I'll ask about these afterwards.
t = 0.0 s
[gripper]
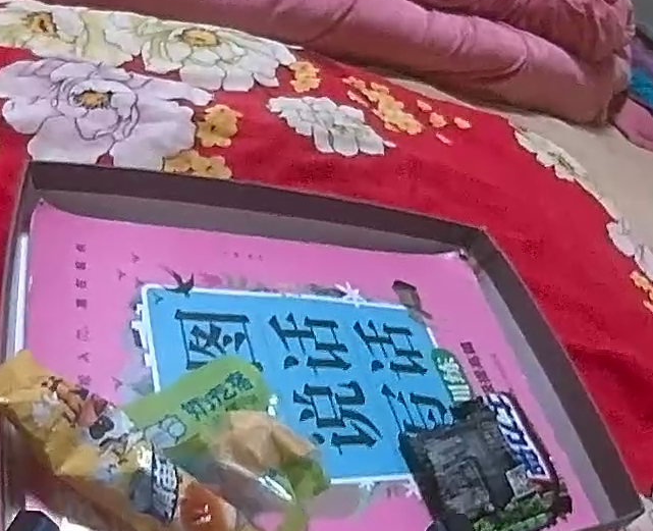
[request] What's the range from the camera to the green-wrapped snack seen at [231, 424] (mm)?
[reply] 230 mm, roughly.
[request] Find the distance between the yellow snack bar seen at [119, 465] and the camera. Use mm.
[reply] Looks like 196 mm.
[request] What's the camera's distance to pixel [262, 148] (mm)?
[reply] I'd estimate 441 mm.
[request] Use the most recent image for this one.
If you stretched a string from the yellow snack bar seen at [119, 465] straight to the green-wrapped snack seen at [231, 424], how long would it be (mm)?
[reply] Looks like 49 mm.
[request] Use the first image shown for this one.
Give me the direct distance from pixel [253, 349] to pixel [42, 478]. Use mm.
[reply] 125 mm
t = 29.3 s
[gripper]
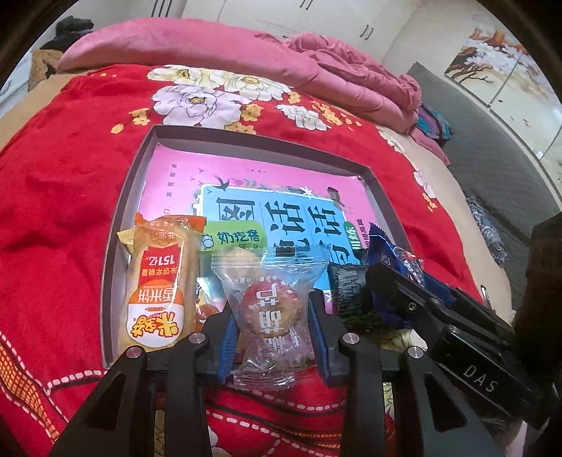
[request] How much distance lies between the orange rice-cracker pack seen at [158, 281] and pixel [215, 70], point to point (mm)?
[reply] Looks like 488 mm.
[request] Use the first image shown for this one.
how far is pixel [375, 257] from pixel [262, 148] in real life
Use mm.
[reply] My estimate is 115 mm.
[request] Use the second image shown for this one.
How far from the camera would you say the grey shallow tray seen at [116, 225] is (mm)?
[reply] The depth is 124 mm.
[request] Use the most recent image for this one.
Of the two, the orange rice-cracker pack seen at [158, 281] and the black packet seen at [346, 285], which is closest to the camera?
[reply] The orange rice-cracker pack sits closer.
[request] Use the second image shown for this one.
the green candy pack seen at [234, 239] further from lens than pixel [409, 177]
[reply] no
